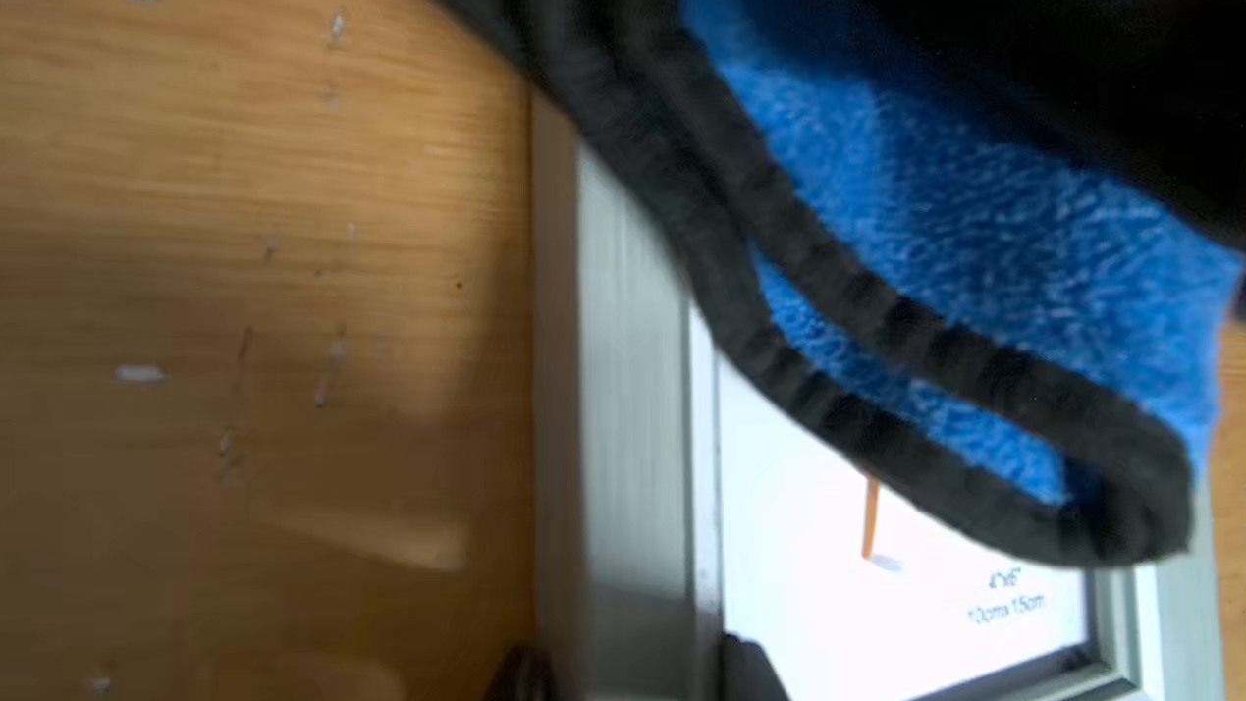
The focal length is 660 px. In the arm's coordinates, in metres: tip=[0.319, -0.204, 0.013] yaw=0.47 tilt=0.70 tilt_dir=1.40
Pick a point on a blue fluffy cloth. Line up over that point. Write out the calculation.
Blue fluffy cloth: at (1000, 233)
Spot straight below the gripper: (615, 669)
Gap right in the image ≈ 0.040 m
Gap up in the image ≈ 0.057 m
Image right, in the arm's axes = (cos(yaw), sin(yaw)) = (cos(0.47), sin(0.47)) = (0.892, 0.453)
Image up, in the arm's axes = (-sin(yaw), cos(yaw)) = (-0.453, 0.892)
Move = gap right × image right + gap up × image up = 0.040 × (0.892, 0.453) + 0.057 × (-0.453, 0.892) = (0.010, 0.069) m
Goal = tip + move = (0.319, -0.204) + (0.010, 0.069) = (0.329, -0.135) m
Length of the move = √(0.010² + 0.069²) = 0.070 m
Lined up to begin with (within 0.02 m)? 0.070 ≥ 0.02, so no
